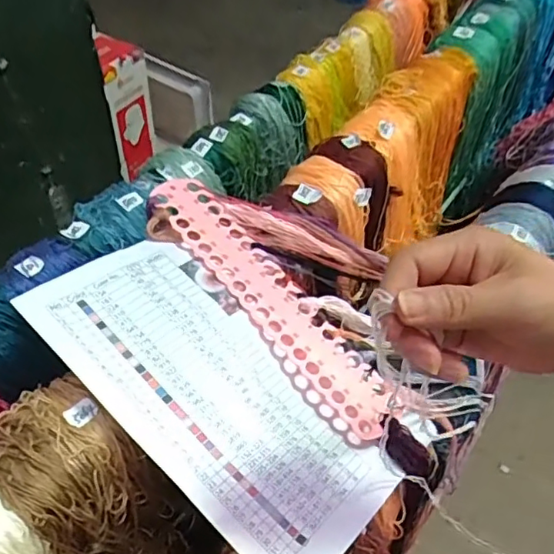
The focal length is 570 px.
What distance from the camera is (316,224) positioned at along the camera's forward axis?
570mm

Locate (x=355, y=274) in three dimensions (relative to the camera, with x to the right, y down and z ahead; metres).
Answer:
(0.079, 0.000, 0.586)

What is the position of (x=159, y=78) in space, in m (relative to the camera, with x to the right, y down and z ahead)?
(-0.329, -0.541, 1.678)

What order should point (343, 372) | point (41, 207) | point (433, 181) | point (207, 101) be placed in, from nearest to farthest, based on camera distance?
point (343, 372)
point (433, 181)
point (41, 207)
point (207, 101)

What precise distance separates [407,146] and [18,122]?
0.753m

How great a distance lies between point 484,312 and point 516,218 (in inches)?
18.18

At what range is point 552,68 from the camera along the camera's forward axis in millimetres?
1401

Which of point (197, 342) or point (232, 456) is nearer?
point (232, 456)

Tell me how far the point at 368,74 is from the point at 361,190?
520 mm

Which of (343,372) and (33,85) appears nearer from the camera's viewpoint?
(343,372)

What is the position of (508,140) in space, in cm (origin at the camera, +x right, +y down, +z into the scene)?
(37.6, -21.5, 98.6)

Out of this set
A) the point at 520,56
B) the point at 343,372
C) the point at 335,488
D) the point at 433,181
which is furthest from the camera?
the point at 520,56

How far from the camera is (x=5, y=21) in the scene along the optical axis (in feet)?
3.284

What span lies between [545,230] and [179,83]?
1.259 m

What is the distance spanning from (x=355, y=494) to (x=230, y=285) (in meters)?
0.202

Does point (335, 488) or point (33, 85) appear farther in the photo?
point (33, 85)

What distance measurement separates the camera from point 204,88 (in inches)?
66.96

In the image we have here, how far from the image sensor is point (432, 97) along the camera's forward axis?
774 millimetres

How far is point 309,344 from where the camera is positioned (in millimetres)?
482

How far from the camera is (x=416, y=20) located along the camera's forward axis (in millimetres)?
1167

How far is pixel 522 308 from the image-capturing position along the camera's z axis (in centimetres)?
27.7

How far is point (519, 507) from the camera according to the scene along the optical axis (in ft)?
5.214

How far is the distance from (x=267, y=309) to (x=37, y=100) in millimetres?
848
